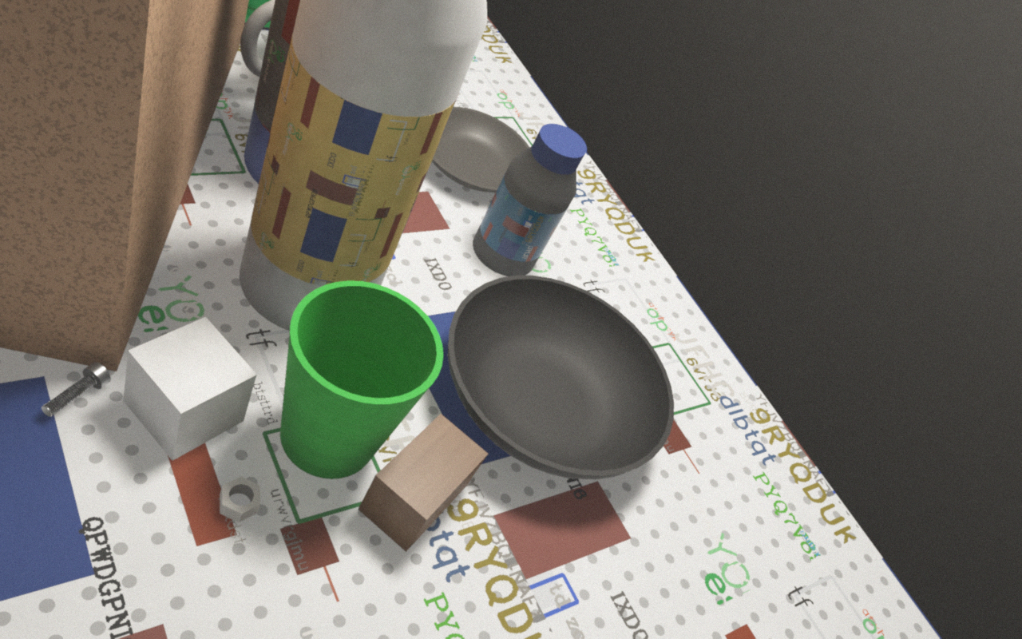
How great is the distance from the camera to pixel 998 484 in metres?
0.698

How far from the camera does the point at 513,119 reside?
26.35 inches

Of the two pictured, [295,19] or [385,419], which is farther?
[295,19]

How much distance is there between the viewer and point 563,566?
1.393ft

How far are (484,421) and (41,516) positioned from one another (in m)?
0.195

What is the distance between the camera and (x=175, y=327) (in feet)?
1.407

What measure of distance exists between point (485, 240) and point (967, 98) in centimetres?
42.1

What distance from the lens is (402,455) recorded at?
39.2 centimetres

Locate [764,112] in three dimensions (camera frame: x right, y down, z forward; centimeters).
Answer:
(24.8, -20.2, 83.2)

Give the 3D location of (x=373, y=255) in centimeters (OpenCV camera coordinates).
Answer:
(-6.9, -3.2, 42.5)

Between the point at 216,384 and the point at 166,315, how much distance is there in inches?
3.18

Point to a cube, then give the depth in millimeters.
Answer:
(188,386), 366 millimeters

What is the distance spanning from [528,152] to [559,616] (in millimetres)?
259

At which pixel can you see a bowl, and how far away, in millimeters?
[559,378], 501 millimeters

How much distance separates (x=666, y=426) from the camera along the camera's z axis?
467mm

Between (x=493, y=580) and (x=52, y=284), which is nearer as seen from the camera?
(x=52, y=284)

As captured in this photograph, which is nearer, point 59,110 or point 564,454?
point 59,110

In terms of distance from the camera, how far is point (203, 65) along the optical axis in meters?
0.431

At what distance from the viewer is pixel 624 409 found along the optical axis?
495mm
